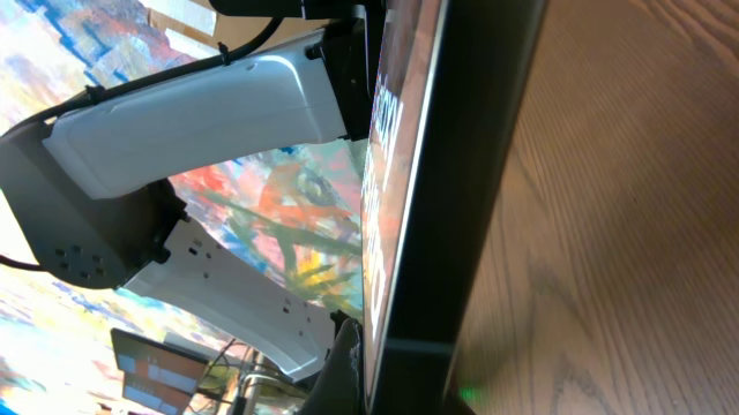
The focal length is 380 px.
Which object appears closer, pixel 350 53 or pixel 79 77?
pixel 350 53

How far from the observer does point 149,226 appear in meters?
0.293

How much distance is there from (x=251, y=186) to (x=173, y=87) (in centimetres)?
86.7

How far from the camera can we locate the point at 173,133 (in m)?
0.231

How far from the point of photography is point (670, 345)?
248 mm

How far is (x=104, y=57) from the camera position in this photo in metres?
0.817

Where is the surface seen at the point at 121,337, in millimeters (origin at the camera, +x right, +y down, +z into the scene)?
(-1012, 546, 1539)

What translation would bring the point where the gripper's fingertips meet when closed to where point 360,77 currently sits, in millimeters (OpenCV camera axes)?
(-3, -106, 113)

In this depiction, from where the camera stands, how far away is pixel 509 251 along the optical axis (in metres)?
0.430

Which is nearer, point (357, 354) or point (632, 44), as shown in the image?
point (357, 354)

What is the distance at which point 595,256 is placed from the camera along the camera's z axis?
0.325m

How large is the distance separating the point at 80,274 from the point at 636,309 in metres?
0.410

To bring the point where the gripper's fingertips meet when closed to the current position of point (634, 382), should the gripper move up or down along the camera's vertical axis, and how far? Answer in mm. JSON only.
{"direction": "down", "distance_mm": 89}

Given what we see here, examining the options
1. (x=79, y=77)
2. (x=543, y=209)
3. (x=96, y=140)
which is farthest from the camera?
(x=79, y=77)

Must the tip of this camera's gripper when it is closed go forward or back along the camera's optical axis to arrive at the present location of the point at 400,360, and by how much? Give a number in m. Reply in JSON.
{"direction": "back", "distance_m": 0.039}

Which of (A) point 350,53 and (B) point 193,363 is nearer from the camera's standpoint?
(A) point 350,53

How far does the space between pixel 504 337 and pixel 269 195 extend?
0.829 meters

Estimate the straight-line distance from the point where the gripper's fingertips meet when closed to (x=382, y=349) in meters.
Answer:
0.042

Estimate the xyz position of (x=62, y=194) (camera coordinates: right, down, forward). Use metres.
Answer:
(-0.197, -0.008, 0.242)

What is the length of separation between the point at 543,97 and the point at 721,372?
35.6 cm

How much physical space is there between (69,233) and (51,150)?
0.188 feet

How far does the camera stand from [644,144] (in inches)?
12.70

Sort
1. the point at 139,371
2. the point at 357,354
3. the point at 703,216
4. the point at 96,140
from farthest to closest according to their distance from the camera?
the point at 139,371 > the point at 703,216 > the point at 96,140 > the point at 357,354

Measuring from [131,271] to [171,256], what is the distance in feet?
0.103

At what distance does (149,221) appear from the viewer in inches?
11.56

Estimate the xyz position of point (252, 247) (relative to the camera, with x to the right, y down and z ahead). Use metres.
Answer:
(-0.386, 0.141, 1.274)

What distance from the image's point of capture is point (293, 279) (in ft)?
4.567
